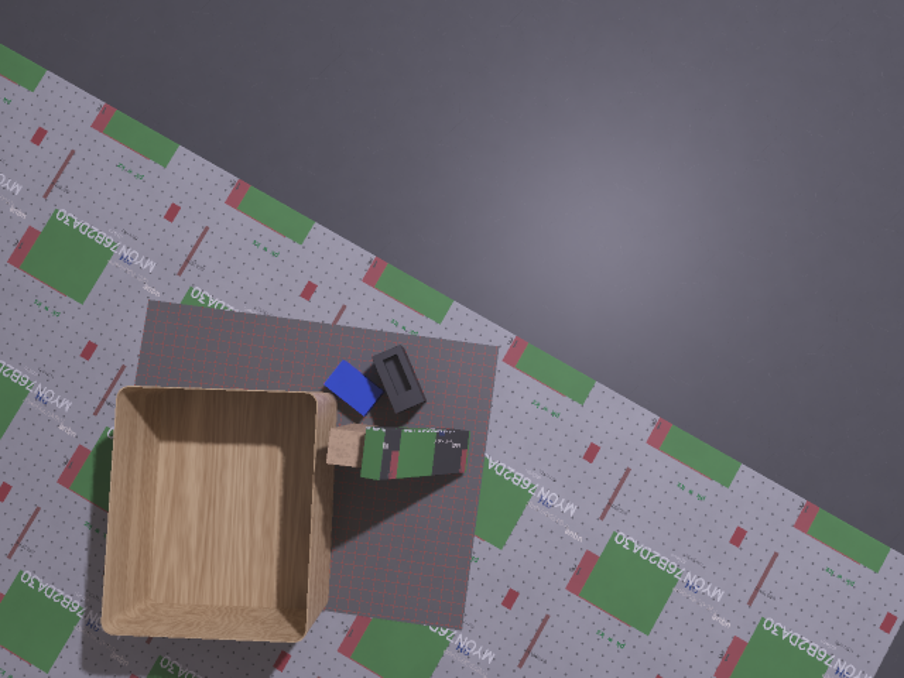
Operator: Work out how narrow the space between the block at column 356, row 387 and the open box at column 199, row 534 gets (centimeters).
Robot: 0.6cm
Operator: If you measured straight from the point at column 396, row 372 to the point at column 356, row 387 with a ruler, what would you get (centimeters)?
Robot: 6.2cm
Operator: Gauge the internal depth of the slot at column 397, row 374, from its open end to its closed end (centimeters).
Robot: 1.6cm
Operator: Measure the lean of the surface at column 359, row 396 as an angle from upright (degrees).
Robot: 90 degrees
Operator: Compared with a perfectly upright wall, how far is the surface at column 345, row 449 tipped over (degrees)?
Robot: 90 degrees
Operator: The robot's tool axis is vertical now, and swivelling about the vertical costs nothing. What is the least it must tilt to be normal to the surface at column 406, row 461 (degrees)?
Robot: 65 degrees
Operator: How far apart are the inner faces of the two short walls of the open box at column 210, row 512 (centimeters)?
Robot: 29.3cm
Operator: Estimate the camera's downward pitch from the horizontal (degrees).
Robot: 85 degrees
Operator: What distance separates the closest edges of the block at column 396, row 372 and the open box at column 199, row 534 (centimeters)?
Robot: 7.3cm
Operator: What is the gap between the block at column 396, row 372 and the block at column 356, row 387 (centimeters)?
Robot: 0.7cm
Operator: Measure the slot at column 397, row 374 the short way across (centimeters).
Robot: 2.1cm
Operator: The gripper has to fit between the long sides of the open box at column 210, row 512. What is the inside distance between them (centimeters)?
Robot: 24.3cm
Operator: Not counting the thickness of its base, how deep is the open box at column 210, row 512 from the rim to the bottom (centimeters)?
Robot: 13.7cm
